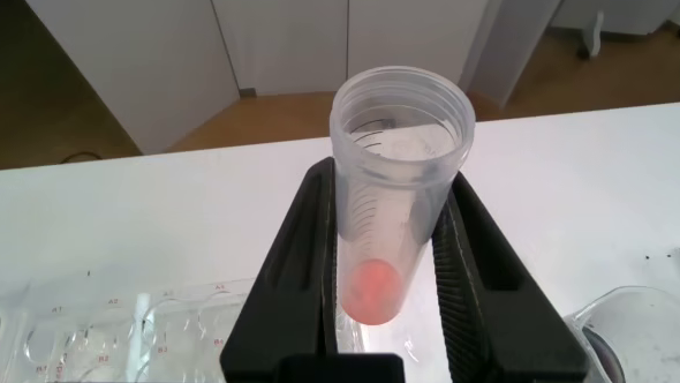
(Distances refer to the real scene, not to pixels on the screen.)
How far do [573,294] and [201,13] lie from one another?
113.1cm

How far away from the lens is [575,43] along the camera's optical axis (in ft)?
5.01

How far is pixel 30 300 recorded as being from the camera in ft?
1.07

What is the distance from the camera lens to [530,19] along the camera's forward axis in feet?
3.55

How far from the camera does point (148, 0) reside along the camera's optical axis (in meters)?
0.93

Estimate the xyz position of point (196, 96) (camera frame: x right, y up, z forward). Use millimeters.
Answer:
(-477, 316, 1238)

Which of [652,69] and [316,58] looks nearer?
[316,58]

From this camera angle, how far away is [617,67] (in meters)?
1.46

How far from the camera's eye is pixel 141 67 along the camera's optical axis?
102.8cm

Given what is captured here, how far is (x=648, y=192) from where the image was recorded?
14.99 inches

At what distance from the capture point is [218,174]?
0.39 metres

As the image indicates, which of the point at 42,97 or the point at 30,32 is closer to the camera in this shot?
the point at 42,97

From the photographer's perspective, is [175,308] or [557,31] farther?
[557,31]

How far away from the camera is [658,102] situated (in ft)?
4.54

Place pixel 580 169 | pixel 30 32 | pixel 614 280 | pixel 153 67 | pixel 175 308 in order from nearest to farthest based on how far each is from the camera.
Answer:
pixel 175 308 → pixel 614 280 → pixel 580 169 → pixel 153 67 → pixel 30 32

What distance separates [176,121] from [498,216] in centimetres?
114.5

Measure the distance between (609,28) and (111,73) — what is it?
1.80 meters

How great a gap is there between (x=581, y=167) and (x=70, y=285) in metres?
0.51

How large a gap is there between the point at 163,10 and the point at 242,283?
979mm

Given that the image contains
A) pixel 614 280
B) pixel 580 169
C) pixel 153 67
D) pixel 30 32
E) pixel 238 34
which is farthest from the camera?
pixel 30 32

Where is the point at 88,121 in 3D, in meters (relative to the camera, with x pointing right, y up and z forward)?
(-0.953, 0.264, 1.409)

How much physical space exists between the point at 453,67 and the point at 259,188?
84.2 cm

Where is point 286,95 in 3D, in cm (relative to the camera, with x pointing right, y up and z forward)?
(-20.0, 36.0, 139.3)
